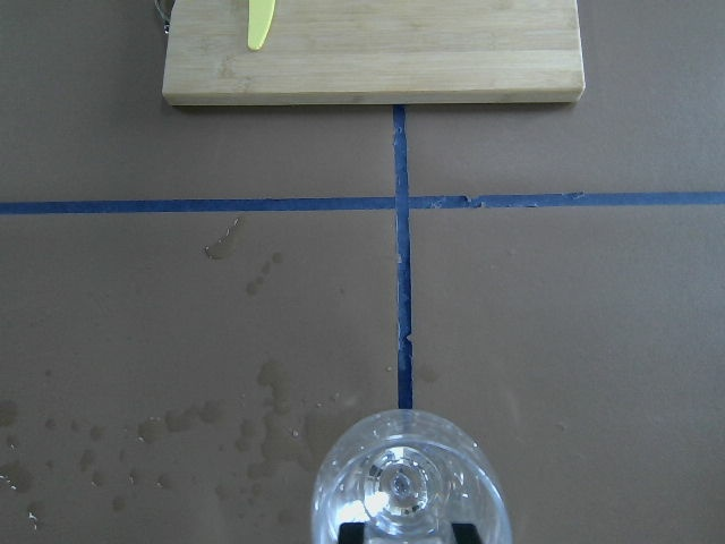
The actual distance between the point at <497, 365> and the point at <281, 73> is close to twenty-eight centimetres.
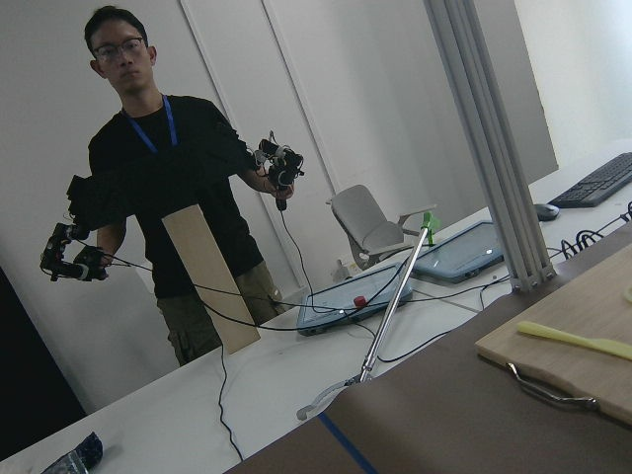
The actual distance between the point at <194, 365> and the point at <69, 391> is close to one hundred twenty-eight centimetres.
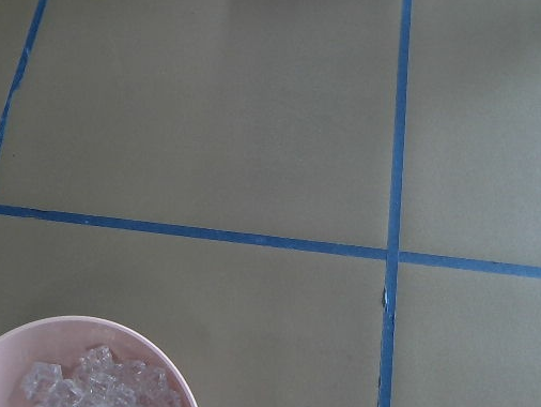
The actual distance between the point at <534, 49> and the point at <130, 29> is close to forty-two centimetres.
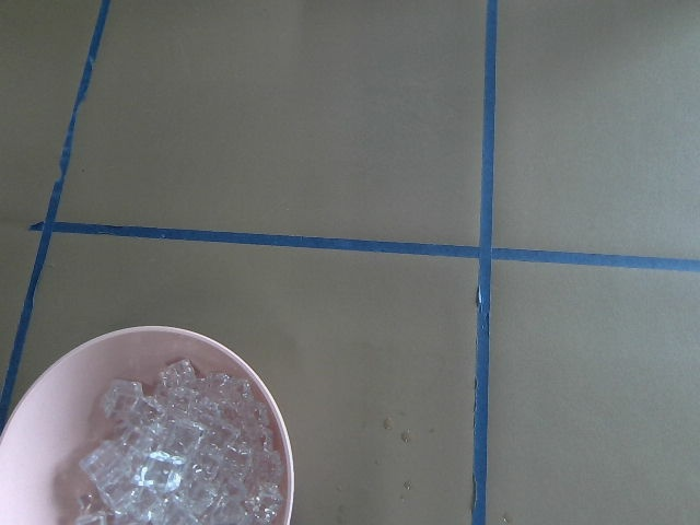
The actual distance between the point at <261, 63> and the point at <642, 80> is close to thirty-six centimetres.
